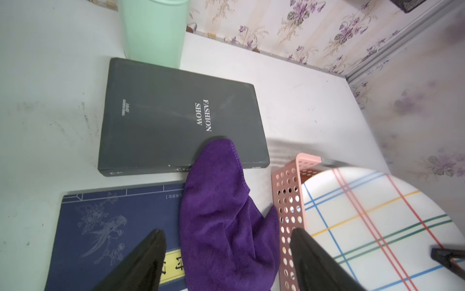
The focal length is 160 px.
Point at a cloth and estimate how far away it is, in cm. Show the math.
Pixel: (218, 201)
Opposite edges: (179, 217), (277, 213)
Span in the image = sqrt((277 - 179)**2 + (217 - 213)**2) = 98 px
Actual span ~ 17.2 cm
Distance from the camera = focal length * actual span / span in the image = 160 * 17.2 / 98 = 28.1 cm
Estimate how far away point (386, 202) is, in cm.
29.0
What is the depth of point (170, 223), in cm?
24.2
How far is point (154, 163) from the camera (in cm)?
23.2
